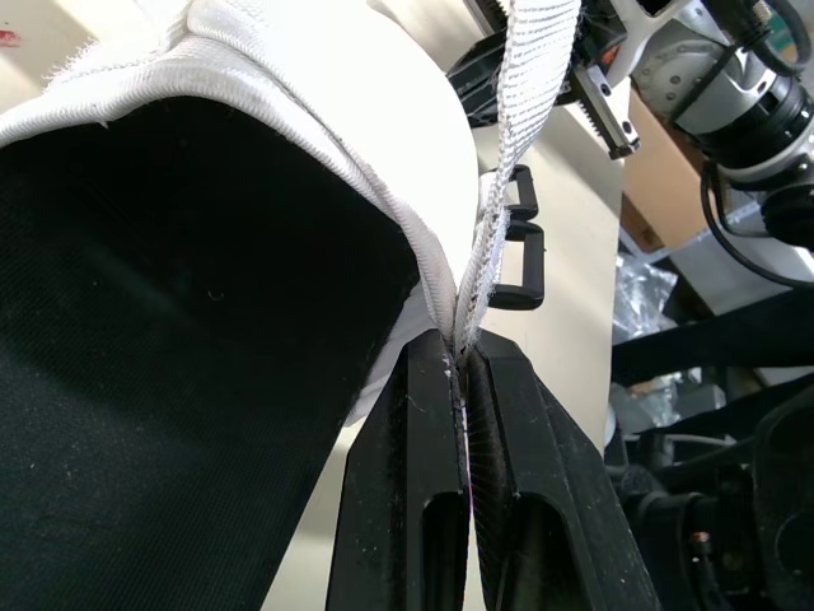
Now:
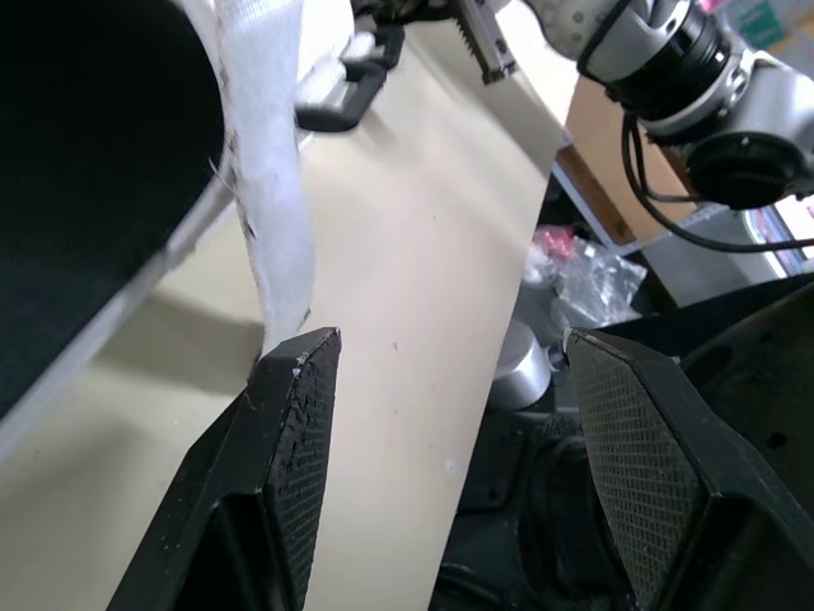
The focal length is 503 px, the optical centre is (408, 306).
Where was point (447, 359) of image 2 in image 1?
hidden
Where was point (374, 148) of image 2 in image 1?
hidden
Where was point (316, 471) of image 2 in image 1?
on the gripper
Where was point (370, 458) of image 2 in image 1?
hidden
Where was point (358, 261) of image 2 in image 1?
hidden
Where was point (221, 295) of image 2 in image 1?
hidden
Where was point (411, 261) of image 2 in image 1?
hidden
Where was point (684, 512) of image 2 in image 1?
on the gripper
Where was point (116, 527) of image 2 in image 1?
out of view
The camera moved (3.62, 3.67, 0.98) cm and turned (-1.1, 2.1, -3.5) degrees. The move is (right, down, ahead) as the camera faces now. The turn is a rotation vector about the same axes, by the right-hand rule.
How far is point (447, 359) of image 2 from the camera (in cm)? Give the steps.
Match in image 1: hidden, so can't triangulate
Depth by eye ≈ 20.3 cm
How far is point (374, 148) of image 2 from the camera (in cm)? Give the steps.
Match in image 1: hidden, so can't triangulate
Depth by eye ≈ 22.0 cm
